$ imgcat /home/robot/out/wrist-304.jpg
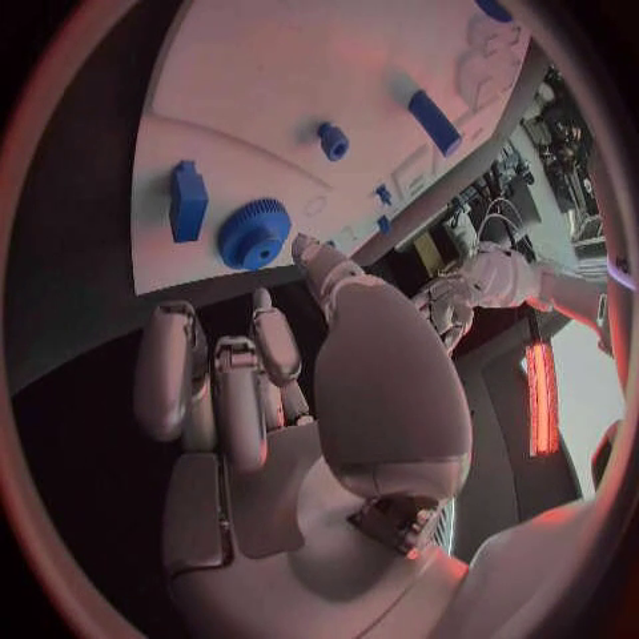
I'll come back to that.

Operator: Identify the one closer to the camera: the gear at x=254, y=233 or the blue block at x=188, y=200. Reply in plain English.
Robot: Of the gear at x=254, y=233 and the blue block at x=188, y=200, nearest the camera position is the blue block.
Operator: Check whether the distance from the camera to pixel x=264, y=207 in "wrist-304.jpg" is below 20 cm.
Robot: yes
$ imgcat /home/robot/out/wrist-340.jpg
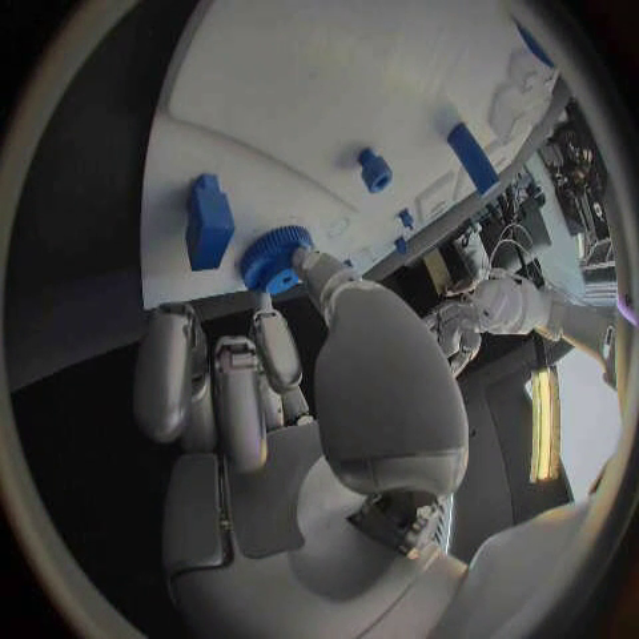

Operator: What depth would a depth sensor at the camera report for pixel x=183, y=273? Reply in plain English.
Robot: The image puts pixel x=183, y=273 at a depth of 9.8 cm.
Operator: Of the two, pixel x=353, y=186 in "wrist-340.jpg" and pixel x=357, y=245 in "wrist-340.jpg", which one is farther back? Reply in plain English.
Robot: Checking pixel x=353, y=186 in "wrist-340.jpg" against pixel x=357, y=245 in "wrist-340.jpg", the farther from the camera turns out to be pixel x=357, y=245 in "wrist-340.jpg".
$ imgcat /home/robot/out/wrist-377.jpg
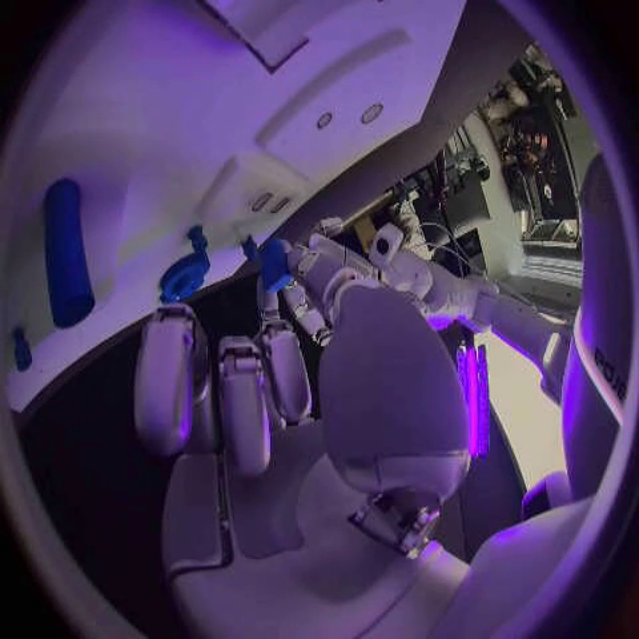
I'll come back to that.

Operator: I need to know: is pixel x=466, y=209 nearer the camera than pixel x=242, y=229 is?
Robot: no
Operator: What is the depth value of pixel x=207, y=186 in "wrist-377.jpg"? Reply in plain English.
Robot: Measured from the camera, pixel x=207, y=186 in "wrist-377.jpg" is 9.9 cm away.
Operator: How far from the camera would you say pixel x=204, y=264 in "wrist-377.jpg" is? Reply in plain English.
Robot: Along the camera's viewing axis, pixel x=204, y=264 in "wrist-377.jpg" is 17.8 cm out.
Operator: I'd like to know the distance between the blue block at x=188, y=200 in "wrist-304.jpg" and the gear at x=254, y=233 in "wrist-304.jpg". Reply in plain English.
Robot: Going straight from the blue block at x=188, y=200 in "wrist-304.jpg" to the gear at x=254, y=233 in "wrist-304.jpg" covers 6.5 cm.
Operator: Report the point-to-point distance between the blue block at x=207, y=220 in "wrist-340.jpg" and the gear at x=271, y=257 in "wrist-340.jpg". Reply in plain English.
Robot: The segment joining the blue block at x=207, y=220 in "wrist-340.jpg" and the gear at x=271, y=257 in "wrist-340.jpg" has a length of 6.8 cm.
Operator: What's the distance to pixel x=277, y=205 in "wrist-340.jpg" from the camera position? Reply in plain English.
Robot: Along the camera's viewing axis, pixel x=277, y=205 in "wrist-340.jpg" is 9.7 cm out.
